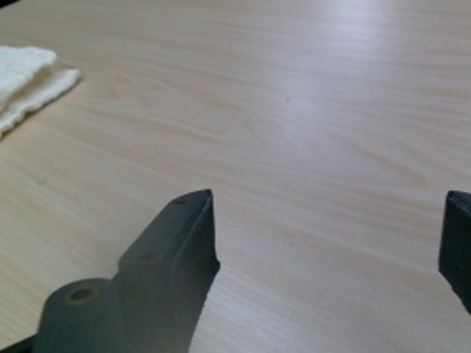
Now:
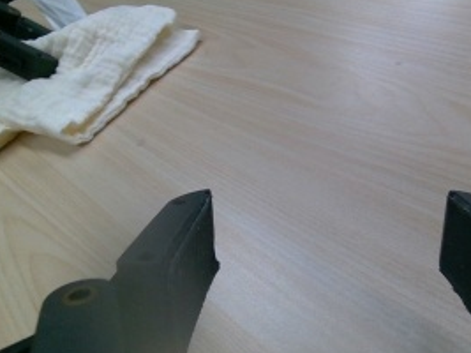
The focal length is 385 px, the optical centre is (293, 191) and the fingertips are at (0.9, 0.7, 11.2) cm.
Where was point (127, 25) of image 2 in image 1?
[4, 64]
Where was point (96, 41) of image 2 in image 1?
out of view
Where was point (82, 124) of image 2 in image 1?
out of view
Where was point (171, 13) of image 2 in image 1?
[52, 55]
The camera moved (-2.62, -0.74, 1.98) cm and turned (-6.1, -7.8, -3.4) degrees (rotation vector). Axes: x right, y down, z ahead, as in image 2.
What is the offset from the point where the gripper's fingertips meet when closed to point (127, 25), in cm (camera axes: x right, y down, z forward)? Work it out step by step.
In image 1: (4, 64)
Lens distortion: too large to triangulate
Estimated depth ≈ 29.0 cm
Right of the camera = (x − centre x) × depth / focal length = (127 − 293) × 29.0 / 385 = -12.5 cm
Down from the camera = (y − centre y) × depth / focal length = (25 − 191) × 29.0 / 385 = -12.5 cm
From the fingertips = (right, down, depth) − fingertips = (-12.5, -12.5, 29.0) − (0.9, 0.7, 11.2) = (-13.4, -13.2, 17.8) cm
Would closing now pinch that exact spot? no
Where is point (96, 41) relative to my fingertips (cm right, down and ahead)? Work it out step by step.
In image 1: out of view, so can't triangulate
Estimated depth ≈ 28.0 cm
Right of the camera ≈ -14.5 cm
Down from the camera ≈ -11.1 cm
From the fingertips = (right, down, depth) − fingertips = (-14.5, -11.1, 28.0) − (0.9, 0.7, 11.2) = (-15.4, -11.8, 16.8) cm
Would closing now pinch that exact spot? no
